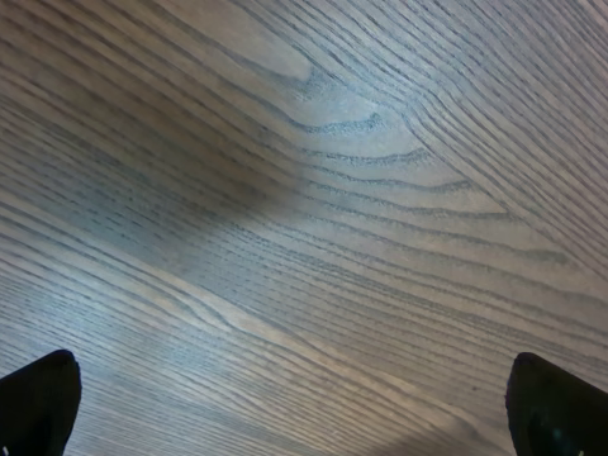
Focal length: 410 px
the spot at <373, 316> further than 16 cm from cam
Return JSON.
=> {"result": true}
What's the as-the-crow-flies distance from the spot at <552, 398> to the spot at <38, 152> (centimeters)? Return JSON.
=> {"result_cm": 20.4}
For the spot at <552, 398> and the spot at <38, 152>, which is farther from the camera? Return JSON.
=> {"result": "spot at <38, 152>"}
Does the gap between the lens and the spot at <202, 190> exceed 28 cm? Return JSON.
=> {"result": false}
What's the range from the camera to the spot at <150, 32> (centimeters)? Return JSON.
=> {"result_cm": 16.9}
How far are the spot at <384, 29> and the spot at <499, 118> from each other (centimeters)? Return JSON.
=> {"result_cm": 7.5}
Camera distance of the spot at <384, 29> (centimeters)? Return JSON.
=> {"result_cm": 18.4}
What depth does the camera see the spot at <499, 118> at (centimeters)? Return JSON.
=> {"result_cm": 20.9}
